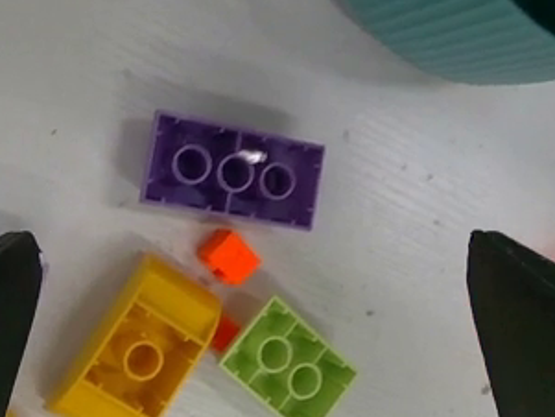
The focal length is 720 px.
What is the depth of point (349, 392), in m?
0.29
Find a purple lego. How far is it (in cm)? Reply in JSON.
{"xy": [207, 166], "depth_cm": 24.7}
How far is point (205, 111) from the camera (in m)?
0.27
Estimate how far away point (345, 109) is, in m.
0.29
